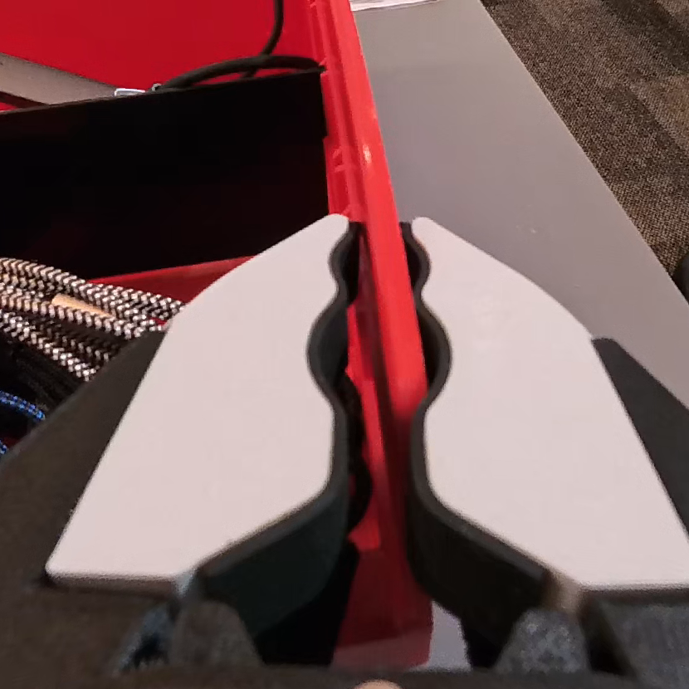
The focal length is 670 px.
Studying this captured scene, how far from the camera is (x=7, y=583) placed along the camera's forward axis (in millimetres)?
69

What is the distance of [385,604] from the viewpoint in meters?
0.123

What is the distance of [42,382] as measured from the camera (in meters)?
0.187

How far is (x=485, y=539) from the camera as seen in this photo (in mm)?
71

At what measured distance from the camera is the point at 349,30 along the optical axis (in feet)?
0.519

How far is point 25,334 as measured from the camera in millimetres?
171

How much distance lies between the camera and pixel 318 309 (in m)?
0.101
